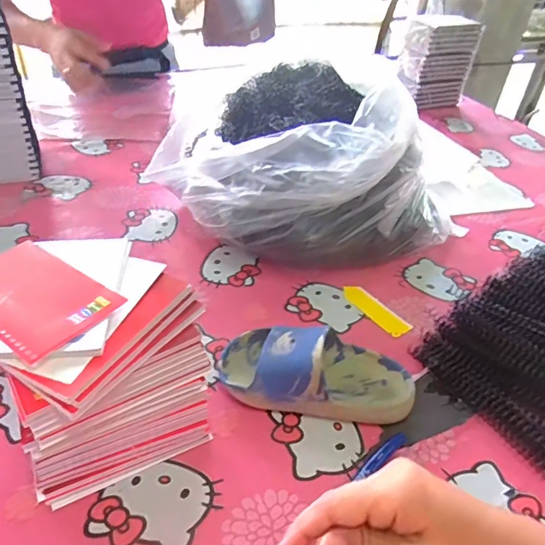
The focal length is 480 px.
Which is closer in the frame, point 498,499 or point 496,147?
point 498,499

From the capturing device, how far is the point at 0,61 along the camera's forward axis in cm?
61.8

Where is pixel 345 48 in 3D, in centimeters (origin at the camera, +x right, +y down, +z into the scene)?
(32.2, -98.4, 211.0)

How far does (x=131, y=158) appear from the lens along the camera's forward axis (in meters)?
0.805

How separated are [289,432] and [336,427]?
4.3 centimetres

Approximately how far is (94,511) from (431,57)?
1.014 meters

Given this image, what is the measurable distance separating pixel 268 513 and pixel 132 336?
0.563ft

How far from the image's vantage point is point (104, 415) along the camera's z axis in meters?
0.352

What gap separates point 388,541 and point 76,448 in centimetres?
22.8

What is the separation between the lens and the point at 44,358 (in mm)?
320

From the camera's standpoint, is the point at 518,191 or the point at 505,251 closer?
the point at 505,251

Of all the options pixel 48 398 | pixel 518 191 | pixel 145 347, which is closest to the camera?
pixel 48 398

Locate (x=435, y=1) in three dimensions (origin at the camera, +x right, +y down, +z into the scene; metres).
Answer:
(0.701, -1.162, 2.059)

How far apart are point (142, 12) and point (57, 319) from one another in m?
1.093

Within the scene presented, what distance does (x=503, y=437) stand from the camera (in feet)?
1.399

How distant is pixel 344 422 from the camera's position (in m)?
0.431

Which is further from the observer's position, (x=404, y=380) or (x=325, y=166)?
(x=325, y=166)

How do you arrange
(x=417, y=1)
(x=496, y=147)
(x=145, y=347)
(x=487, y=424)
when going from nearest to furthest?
1. (x=145, y=347)
2. (x=487, y=424)
3. (x=496, y=147)
4. (x=417, y=1)

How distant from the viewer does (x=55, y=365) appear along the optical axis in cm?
32.0

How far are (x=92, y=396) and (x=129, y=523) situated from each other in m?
0.110

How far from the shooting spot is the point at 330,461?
402 mm

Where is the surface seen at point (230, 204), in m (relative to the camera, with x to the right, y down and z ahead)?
(-0.048, -0.077, 0.542)

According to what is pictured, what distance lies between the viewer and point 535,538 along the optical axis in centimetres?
25.4
